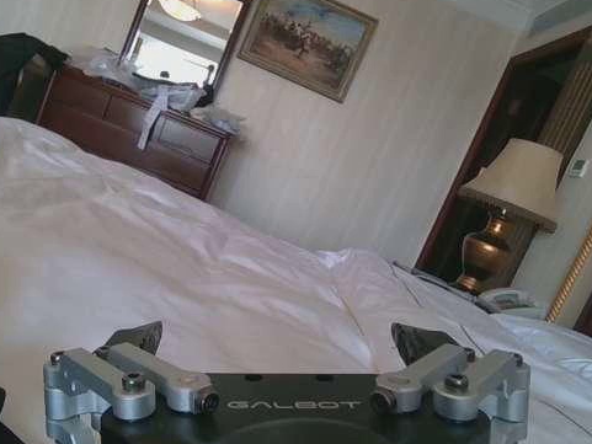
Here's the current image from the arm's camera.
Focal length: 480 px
Estimate the real-world distance between the spot at (267, 199) and the spot at (191, 54).
[A] 1.7 m
[B] 1.2 m
Answer:
B
How far into the scene is the spot at (76, 86), counting from the camera?
[A] 2.9 m
[B] 1.7 m
Answer:
A
Please tell me the depth of the spot at (191, 54) as seen from the camera.
[A] 8.4 m
[B] 3.3 m
[C] 5.3 m
Answer:
B
Distance, the spot at (280, 37) to the spot at (556, 134)?
[A] 3.6 m
[B] 1.0 m
[C] 0.5 m
[D] 1.9 m
Answer:
D
Which is closest to the camera between the spot at (280, 37) and the spot at (581, 234)?
[A] the spot at (581, 234)
[B] the spot at (280, 37)
Answer:
A
Okay, the spot at (556, 134) versus the spot at (408, 203): which one's closer to the camera?
[A] the spot at (556, 134)
[B] the spot at (408, 203)
Answer:
A
